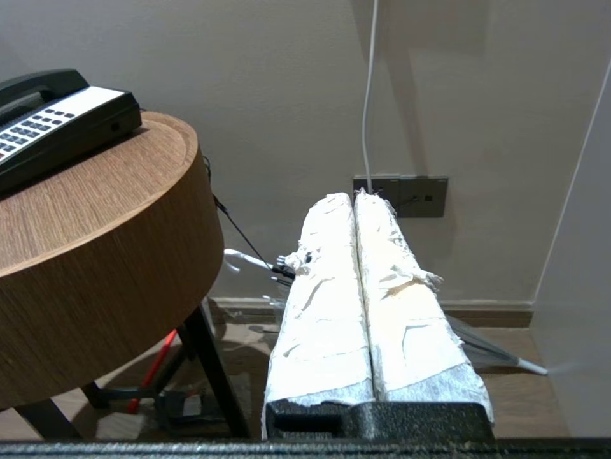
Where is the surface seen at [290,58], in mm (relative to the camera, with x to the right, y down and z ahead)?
(-23, -261, 634)

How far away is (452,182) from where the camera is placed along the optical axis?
73.3 cm

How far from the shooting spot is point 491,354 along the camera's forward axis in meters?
0.830

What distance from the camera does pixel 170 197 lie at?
416 millimetres

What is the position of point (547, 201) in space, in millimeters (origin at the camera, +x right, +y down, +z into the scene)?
(439, -50, 734)

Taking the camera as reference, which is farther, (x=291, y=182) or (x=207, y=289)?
(x=291, y=182)

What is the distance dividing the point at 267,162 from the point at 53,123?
34.6cm

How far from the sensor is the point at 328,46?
24.21 inches

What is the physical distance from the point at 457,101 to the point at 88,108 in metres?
0.526

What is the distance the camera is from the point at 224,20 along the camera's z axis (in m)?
0.611

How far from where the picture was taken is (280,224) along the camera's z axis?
843 mm

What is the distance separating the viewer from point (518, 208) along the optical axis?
0.749 meters

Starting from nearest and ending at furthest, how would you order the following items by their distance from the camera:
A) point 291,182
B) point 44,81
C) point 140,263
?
point 140,263 < point 44,81 < point 291,182

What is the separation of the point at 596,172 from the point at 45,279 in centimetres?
73.1

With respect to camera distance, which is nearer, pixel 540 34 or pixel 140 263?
pixel 140 263

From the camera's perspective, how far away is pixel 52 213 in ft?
1.333

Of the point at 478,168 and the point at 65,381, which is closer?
the point at 65,381

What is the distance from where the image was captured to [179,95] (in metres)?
0.694

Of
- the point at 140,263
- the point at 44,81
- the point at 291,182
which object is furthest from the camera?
the point at 291,182

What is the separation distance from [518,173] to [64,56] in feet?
2.573

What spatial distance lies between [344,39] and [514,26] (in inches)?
9.41

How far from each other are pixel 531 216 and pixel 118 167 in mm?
696

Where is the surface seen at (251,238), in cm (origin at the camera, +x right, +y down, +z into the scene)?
(-11.4, 2.0, 87.8)
